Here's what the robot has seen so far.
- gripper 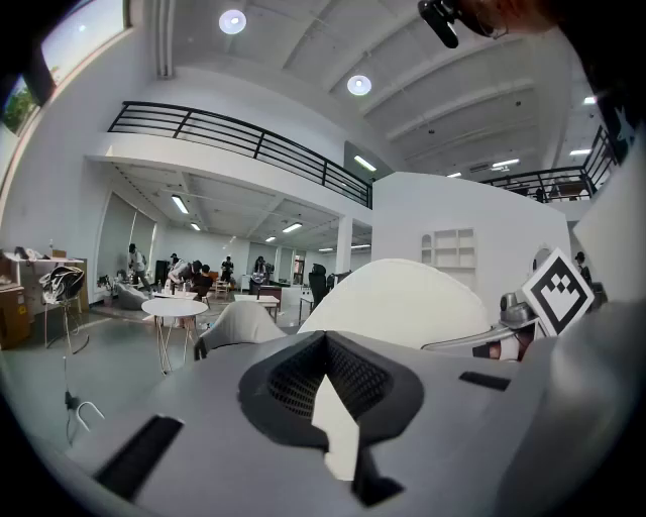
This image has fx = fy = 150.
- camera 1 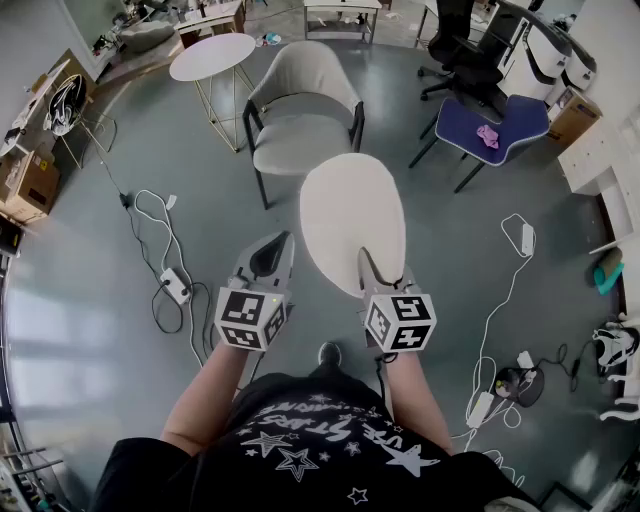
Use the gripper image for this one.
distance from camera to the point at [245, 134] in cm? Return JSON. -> {"value_cm": 220}
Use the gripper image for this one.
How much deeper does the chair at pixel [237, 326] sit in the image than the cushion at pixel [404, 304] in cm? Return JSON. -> {"value_cm": 63}
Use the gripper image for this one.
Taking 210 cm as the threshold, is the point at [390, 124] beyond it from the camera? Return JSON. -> {"value": true}
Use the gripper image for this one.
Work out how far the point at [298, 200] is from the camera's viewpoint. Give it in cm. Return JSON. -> {"value_cm": 275}
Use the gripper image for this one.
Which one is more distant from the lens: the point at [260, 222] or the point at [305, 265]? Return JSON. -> {"value": "point at [305, 265]"}
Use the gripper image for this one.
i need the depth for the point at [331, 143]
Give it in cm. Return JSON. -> {"value_cm": 344}
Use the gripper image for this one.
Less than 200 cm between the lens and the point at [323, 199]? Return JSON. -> {"value": false}
